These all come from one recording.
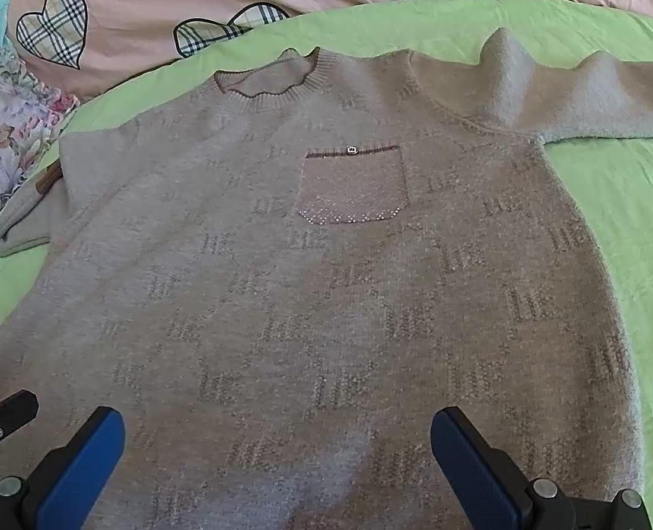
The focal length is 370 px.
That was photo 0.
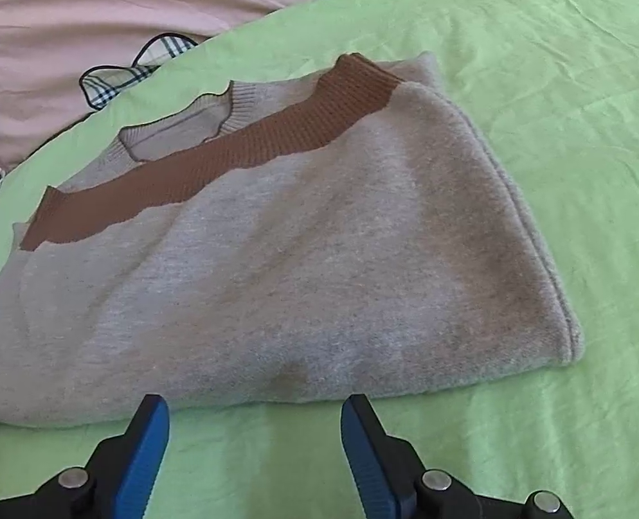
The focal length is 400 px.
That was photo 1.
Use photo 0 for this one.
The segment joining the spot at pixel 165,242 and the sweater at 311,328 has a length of 0.151 m.
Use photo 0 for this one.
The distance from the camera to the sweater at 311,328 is 0.201 m.
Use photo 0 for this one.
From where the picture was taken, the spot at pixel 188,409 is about 0.180 m away.
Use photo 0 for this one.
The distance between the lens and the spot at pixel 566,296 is 0.153 m.
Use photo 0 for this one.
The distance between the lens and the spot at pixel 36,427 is 0.180 m.
